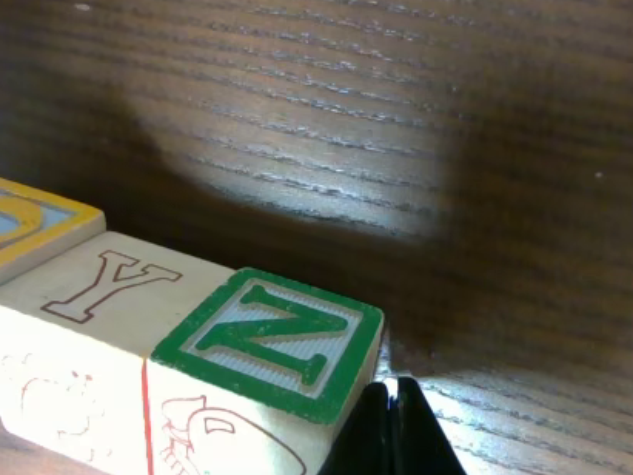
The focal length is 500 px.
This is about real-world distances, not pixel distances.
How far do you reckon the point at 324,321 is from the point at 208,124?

4.7 centimeters

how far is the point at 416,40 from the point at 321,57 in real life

1.8 centimeters

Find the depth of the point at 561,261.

8.8 centimeters

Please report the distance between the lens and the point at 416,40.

8.9 centimeters

